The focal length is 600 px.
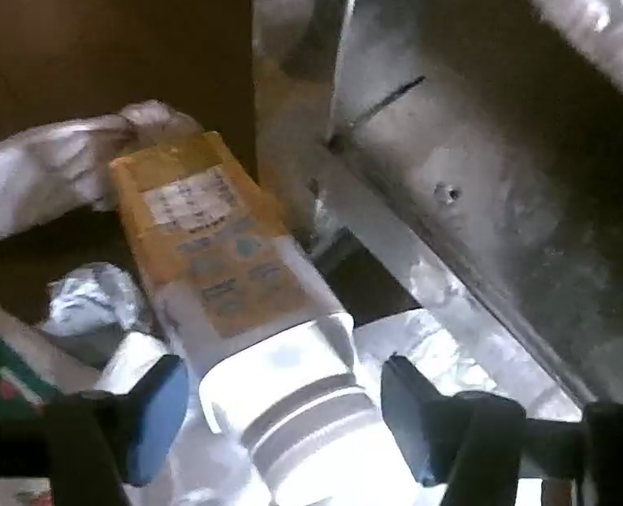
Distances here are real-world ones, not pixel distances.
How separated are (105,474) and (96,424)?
0.050ft

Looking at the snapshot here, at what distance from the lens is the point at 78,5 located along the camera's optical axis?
294mm

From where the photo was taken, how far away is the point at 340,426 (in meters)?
0.12

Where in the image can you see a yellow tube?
(220,259)

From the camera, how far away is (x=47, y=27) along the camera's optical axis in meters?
0.29

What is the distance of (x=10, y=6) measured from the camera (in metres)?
0.29

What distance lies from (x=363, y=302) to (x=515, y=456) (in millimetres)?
167

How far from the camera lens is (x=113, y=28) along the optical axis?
289 millimetres

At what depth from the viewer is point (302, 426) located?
0.387 feet

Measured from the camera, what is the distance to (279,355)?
0.13 m

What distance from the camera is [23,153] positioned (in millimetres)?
232

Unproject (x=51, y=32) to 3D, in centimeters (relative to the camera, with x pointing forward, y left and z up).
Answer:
(28.8, 13.9, 11.7)

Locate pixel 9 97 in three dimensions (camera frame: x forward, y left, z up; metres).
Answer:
(0.274, 0.154, 0.079)

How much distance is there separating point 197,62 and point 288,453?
221 millimetres

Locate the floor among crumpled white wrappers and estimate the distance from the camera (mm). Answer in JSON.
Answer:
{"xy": [5, 268], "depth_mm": 246}
